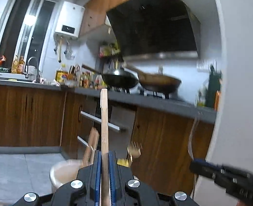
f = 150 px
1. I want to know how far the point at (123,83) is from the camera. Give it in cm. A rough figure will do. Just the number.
128
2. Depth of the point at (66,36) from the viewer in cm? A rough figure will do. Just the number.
191
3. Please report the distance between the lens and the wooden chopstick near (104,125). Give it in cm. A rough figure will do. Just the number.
15
